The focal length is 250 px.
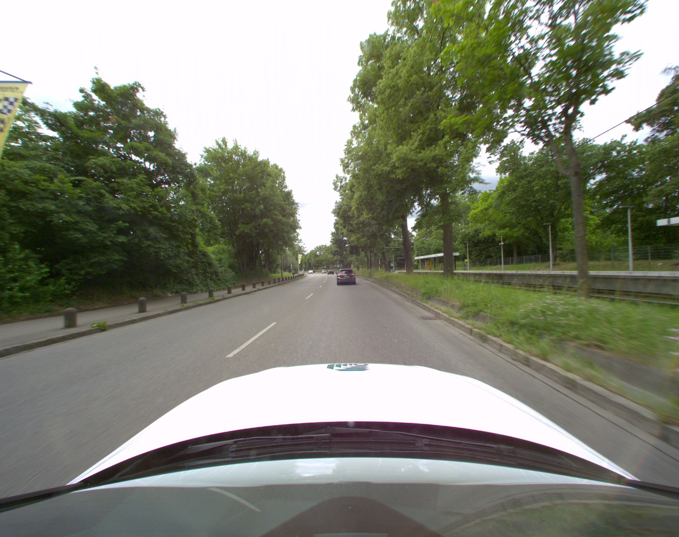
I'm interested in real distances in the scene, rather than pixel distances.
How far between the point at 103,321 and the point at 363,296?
10519 millimetres

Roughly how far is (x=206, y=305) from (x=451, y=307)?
37.3ft

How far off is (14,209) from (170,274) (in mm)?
8536

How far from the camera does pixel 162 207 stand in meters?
13.7

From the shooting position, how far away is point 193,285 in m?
17.9

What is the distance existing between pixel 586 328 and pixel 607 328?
33cm

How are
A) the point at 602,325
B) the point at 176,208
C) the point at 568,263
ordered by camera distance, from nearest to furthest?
1. the point at 602,325
2. the point at 176,208
3. the point at 568,263

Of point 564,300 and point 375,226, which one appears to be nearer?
point 564,300

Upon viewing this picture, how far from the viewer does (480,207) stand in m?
36.2

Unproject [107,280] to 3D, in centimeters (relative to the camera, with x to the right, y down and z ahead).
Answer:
(-1297, 74, 1394)

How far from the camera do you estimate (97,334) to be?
23.3 feet

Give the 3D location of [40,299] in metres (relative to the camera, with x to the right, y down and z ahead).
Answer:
(-11.79, 1.24, 9.87)

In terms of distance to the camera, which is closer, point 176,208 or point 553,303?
point 553,303

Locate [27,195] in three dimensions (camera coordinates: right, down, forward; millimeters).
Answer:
(-12320, -2729, 9867)

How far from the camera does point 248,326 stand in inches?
277

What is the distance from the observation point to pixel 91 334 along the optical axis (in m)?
7.10

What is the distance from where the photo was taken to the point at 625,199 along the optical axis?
20313 millimetres

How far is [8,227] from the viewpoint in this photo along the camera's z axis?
880 cm

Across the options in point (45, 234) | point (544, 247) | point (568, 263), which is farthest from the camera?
point (544, 247)

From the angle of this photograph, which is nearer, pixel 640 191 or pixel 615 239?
pixel 640 191

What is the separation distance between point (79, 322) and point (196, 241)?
455 inches

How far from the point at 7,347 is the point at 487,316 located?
10598 mm

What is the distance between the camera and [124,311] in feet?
33.3
